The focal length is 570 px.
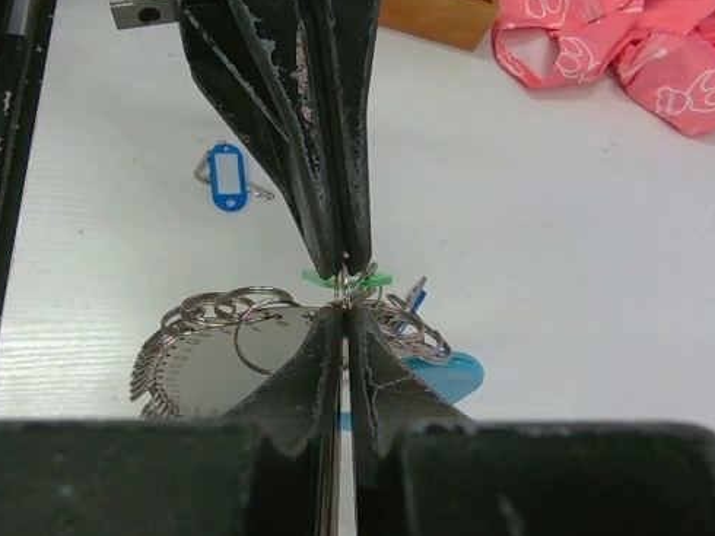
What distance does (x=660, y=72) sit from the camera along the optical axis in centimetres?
50.8

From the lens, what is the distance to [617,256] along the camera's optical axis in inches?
17.74

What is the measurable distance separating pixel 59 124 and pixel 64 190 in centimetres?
4.8

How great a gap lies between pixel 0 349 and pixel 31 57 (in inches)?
7.67

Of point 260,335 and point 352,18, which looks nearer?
point 352,18

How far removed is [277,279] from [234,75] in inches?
7.96

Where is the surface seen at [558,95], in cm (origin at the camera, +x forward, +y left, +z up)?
(51.2, -18.2, 15.6)

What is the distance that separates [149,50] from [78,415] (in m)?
0.250

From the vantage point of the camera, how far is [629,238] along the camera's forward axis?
1.518 feet

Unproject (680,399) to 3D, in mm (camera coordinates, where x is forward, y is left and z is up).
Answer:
(410, -232, -94)

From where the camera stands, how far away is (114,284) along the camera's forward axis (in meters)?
0.320

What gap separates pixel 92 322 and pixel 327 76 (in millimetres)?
238

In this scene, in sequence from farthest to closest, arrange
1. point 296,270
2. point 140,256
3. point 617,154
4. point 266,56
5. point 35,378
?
point 617,154 → point 296,270 → point 140,256 → point 35,378 → point 266,56

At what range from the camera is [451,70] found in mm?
482

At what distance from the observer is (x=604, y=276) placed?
1.432ft

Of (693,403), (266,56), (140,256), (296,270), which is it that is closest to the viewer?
(266,56)

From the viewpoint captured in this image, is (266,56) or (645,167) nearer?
(266,56)

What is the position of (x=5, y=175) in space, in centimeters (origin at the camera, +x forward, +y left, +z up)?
(32.5, 20.4, 5.3)

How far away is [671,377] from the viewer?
0.416 metres

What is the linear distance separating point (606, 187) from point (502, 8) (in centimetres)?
19.6

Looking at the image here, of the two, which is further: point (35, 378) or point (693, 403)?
point (693, 403)

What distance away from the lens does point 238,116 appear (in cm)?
16.3

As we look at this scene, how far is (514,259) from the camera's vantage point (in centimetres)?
41.7
